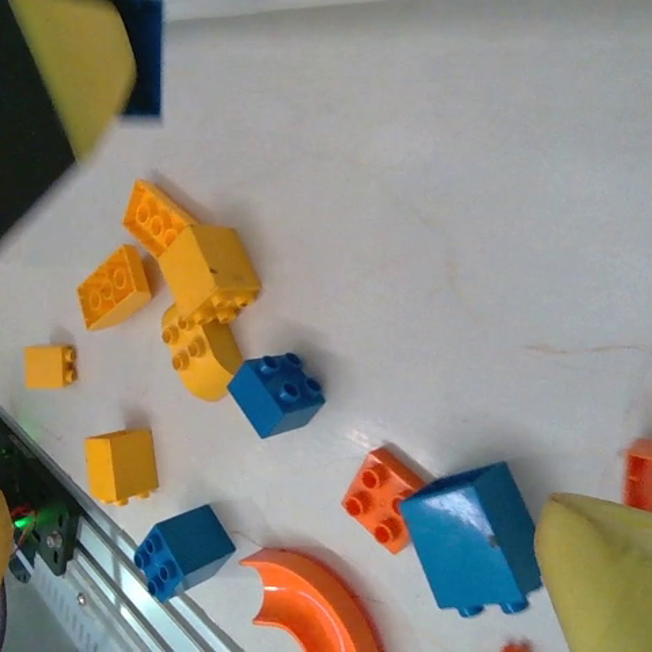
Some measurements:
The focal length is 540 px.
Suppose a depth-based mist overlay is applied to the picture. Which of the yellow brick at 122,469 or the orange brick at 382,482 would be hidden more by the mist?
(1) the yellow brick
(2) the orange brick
(1)
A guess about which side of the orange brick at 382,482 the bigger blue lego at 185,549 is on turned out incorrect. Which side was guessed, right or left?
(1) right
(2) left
(1)
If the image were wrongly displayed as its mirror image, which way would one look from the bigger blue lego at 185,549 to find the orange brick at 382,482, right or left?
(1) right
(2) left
(2)
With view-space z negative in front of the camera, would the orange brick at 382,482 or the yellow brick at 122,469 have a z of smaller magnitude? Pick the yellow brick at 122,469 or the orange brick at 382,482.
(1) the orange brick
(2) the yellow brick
(1)
